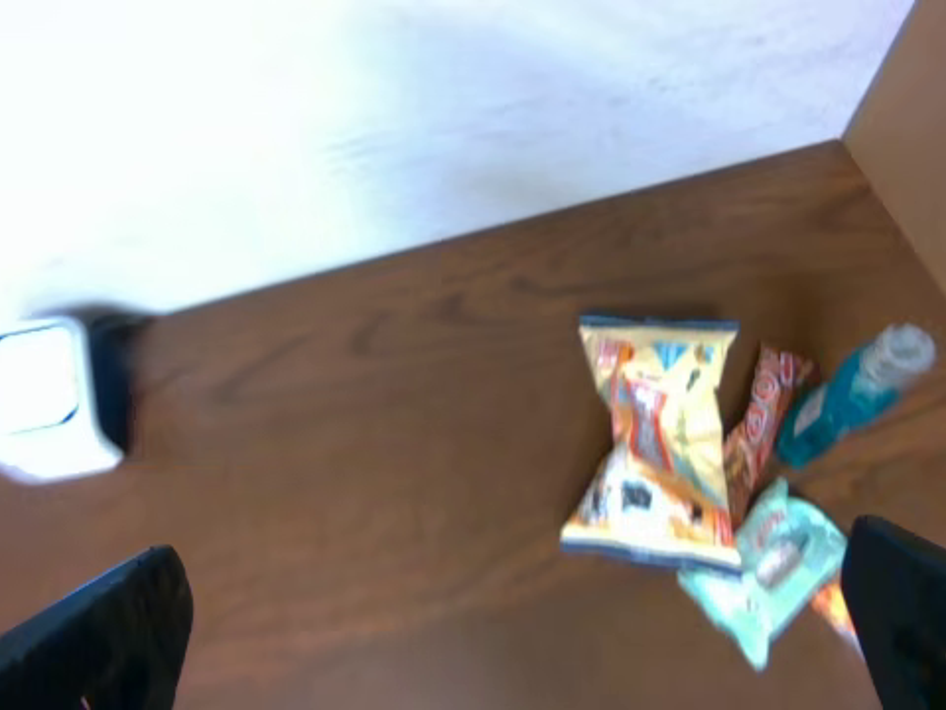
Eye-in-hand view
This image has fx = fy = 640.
Moving the teal container located at (x=891, y=361) which way, right or left, would make it less off-centre in the picture? left
Is the horizontal gap from the pale green packet located at (x=791, y=543) to the left edge bigger than half the image width? yes
Drag the teal container located at (x=891, y=361) horizontally toward the nearest side edge of the frame. Which of its sides is at the front, left or right? right
